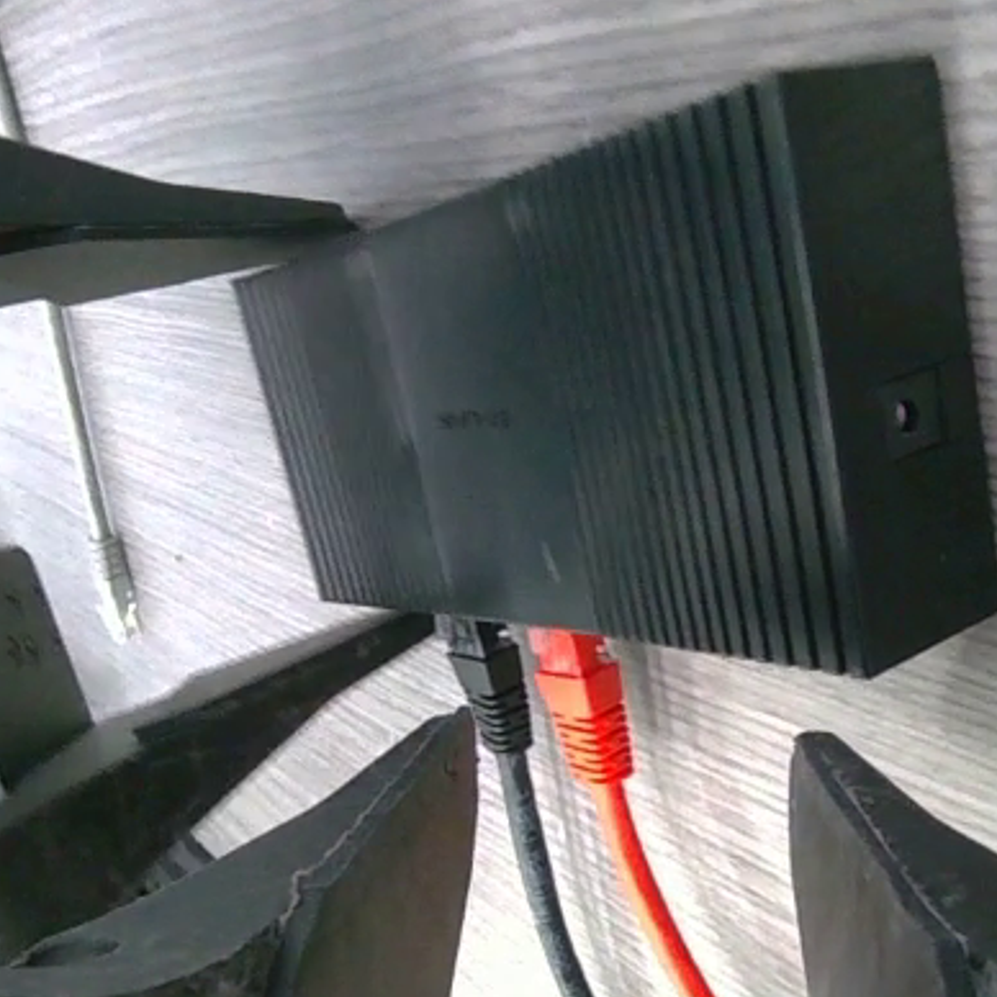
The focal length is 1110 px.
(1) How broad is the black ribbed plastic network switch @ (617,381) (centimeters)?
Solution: Approximately 6.3 cm.
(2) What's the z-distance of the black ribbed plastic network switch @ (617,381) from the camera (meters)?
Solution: The depth is 0.142 m.
